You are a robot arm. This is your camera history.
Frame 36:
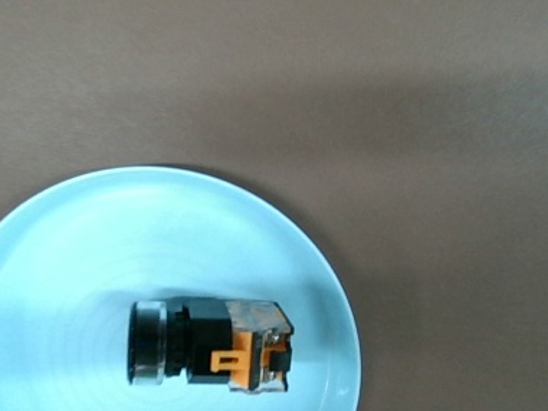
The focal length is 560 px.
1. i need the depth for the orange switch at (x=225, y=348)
217 millimetres
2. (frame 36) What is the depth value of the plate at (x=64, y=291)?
243 millimetres
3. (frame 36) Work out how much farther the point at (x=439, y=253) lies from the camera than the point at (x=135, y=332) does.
45 millimetres
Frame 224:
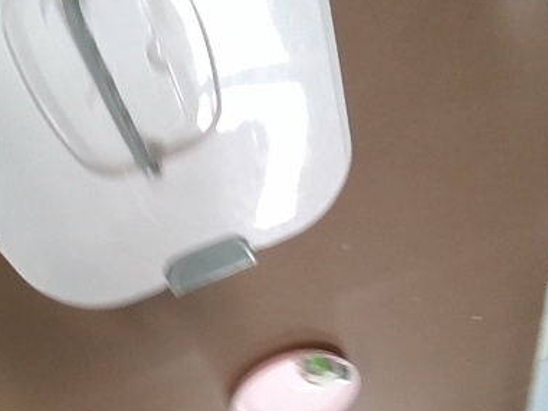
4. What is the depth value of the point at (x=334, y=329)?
734 millimetres
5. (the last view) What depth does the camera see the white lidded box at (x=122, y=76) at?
298 millimetres
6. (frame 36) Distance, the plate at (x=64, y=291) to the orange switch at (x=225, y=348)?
82 millimetres
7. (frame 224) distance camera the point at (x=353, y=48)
506 millimetres
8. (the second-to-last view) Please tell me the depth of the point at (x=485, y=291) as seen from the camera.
261 millimetres
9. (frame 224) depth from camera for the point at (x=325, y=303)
697 millimetres
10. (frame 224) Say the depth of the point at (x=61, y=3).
269 millimetres
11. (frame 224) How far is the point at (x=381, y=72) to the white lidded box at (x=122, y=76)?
298 millimetres
